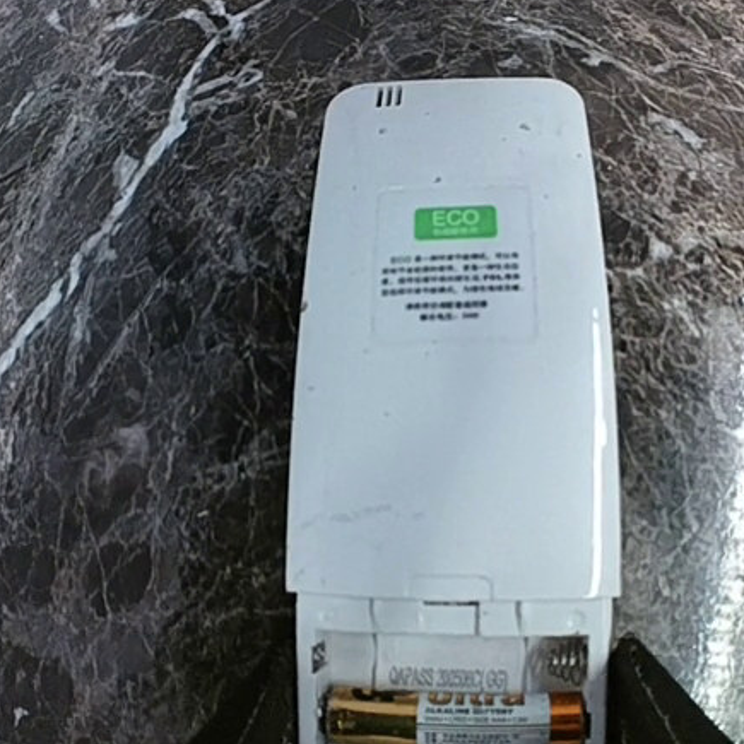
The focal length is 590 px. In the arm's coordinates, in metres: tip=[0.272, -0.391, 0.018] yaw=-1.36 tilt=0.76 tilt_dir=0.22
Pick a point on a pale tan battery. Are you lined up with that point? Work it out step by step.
Pale tan battery: pixel (397, 720)
Where the gripper would land if it went straight down: (456, 674)
Gap right in the image: about -0.009 m
Gap up in the image: about -0.006 m
Image right, in the arm's axes = (cos(yaw), sin(yaw)) = (cos(-1.36), sin(-1.36)) = (0.209, -0.978)
Image up, in the arm's axes = (-sin(yaw), cos(yaw)) = (0.978, 0.209)
Move = gap right * image right + gap up * image up = -0.009 * (0.209, -0.978) + (-0.006) * (0.978, 0.209) = (-0.008, 0.008) m
New position = tip + move = (0.272, -0.391) + (-0.008, 0.008) = (0.264, -0.383) m
Length of the move = sqrt((-0.008)^2 + 0.008^2) = 0.011 m
Lined up (within 0.02 m)? 0.011 < 0.02, so yes
